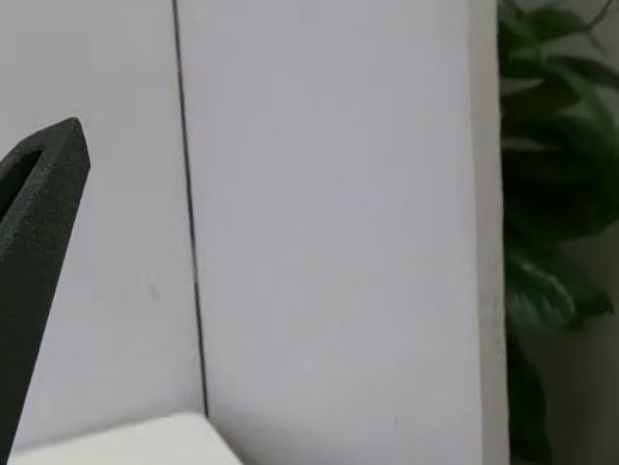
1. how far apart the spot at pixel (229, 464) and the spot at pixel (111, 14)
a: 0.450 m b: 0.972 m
a: 0.450 m
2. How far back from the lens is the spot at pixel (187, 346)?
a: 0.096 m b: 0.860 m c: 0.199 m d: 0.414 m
b: 0.860 m
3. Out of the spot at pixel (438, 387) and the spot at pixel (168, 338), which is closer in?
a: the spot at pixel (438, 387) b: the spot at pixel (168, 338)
a: the spot at pixel (438, 387)
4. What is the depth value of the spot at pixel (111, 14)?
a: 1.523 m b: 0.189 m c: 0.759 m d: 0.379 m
c: 0.759 m
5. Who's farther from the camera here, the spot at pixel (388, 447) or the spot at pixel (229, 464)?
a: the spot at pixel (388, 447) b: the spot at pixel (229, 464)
b: the spot at pixel (229, 464)
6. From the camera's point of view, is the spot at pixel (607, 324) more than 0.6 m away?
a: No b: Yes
b: Yes
